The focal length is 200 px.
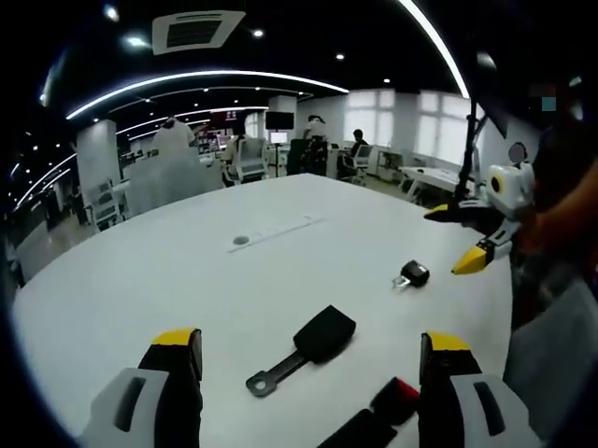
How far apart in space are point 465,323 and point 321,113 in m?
6.781

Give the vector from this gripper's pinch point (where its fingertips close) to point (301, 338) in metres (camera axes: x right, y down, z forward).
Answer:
(-0.013, 0.067, 0.113)

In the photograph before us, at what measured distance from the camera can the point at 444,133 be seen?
3040mm

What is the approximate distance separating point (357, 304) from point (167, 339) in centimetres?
28.3

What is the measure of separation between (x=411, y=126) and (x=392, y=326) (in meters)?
4.841

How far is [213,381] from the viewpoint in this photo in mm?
179

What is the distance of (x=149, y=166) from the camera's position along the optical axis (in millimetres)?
828

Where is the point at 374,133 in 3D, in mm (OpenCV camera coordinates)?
(1670, -2702, 4394)

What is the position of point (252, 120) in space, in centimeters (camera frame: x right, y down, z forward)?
(-176.4, -369.3, 522.5)

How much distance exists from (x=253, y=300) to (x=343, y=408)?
0.716ft

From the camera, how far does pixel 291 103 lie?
5390 mm

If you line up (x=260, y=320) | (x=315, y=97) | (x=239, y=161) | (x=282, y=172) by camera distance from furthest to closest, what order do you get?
(x=315, y=97) > (x=282, y=172) > (x=239, y=161) > (x=260, y=320)

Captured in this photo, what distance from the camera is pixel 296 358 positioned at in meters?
0.219

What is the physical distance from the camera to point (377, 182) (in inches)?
161.96

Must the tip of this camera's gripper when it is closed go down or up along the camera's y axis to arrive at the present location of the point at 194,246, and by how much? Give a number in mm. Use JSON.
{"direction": "up", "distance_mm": 38}

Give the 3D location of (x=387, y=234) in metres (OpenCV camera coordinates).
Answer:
(0.216, -0.012, 0.520)

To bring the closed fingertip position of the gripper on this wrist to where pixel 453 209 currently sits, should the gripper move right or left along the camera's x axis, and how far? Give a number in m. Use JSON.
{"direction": "right", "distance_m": 0.225}

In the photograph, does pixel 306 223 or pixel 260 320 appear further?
pixel 306 223

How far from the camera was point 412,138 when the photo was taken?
367.2 centimetres

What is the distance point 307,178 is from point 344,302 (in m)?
0.925

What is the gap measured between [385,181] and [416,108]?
2.015 m

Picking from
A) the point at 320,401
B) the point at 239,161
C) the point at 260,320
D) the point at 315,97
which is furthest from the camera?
the point at 315,97

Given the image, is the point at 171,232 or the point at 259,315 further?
the point at 171,232

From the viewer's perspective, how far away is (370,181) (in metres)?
4.179

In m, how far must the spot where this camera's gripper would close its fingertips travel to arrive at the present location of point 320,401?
0.137

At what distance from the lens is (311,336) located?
0.747ft

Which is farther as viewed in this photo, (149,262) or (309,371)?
(149,262)
